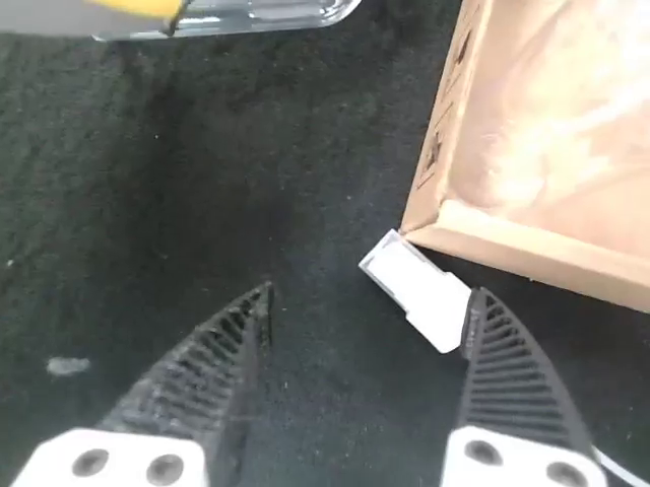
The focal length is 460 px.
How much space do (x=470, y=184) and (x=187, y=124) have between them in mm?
106

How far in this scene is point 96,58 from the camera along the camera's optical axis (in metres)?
0.17

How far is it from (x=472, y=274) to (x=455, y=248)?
2.5 cm

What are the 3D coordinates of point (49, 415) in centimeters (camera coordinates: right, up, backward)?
(-9.6, -6.2, -16.3)

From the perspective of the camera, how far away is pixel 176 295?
0.17 m

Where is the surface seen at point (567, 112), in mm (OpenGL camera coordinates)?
(90, 47, -169)

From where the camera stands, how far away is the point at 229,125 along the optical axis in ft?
0.56

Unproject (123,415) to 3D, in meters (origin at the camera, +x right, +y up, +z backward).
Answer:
(-0.037, -0.033, -0.086)

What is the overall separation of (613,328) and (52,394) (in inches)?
8.03

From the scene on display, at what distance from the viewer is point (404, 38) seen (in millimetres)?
173

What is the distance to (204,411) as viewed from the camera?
8.9cm

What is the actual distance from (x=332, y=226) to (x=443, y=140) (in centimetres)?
5.3

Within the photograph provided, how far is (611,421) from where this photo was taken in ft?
0.56

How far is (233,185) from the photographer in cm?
17.0

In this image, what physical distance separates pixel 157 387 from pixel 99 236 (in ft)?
0.31

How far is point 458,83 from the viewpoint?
5.14 inches

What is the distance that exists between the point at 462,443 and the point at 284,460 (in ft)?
0.34

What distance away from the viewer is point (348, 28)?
6.82 inches
